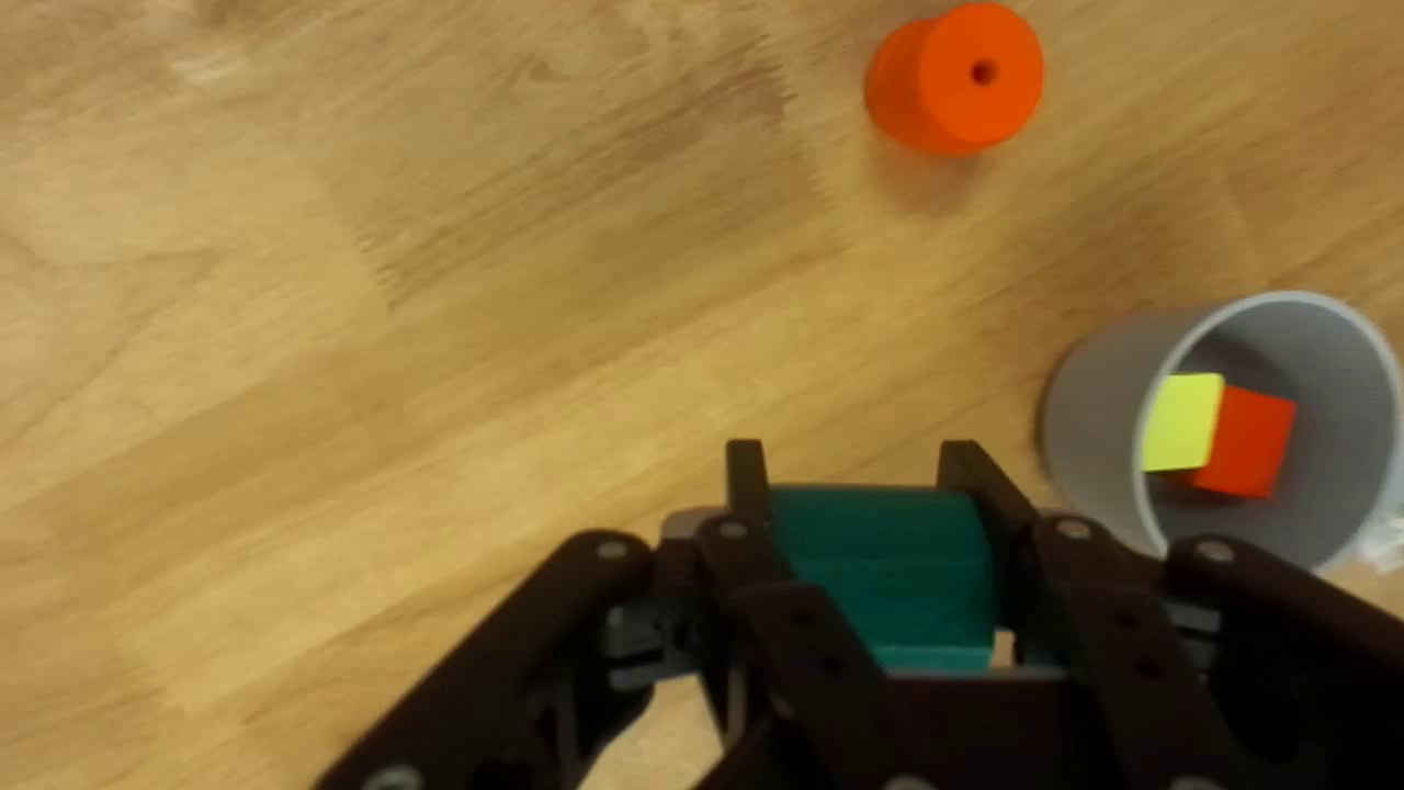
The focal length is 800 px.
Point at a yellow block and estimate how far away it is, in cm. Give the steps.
Position in the image: (1177, 442)
Endpoints: (1172, 468), (1191, 374)
Size in the image = √((1191 - 1172)² + (468 - 374)²) = 96 px
Real size ≈ 2.9 cm
Distance from the camera = focal length · real size / size in the image = 800 · 2.9 / 96 = 24.2 cm
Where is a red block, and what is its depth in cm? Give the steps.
Position in the image: (1241, 470)
Endpoints: (1224, 492), (1257, 393)
Size in the image = √((1257 - 1224)² + (492 - 393)²) = 104 px
Real size ≈ 3.2 cm
Distance from the camera = focal length · real size / size in the image = 800 · 3.2 / 104 = 24.6 cm
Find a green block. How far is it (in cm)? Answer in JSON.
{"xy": [884, 544], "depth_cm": 14.4}
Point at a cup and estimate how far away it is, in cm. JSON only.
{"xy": [1289, 343], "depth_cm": 24.7}
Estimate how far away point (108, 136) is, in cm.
21.4
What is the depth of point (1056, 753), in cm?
8.4
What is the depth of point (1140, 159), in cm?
26.9
